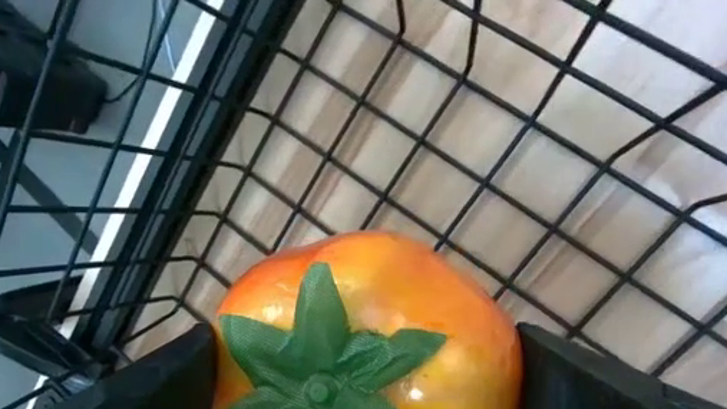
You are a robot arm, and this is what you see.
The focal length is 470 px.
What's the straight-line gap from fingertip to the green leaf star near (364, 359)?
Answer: Around 0.022 m, I'd say.
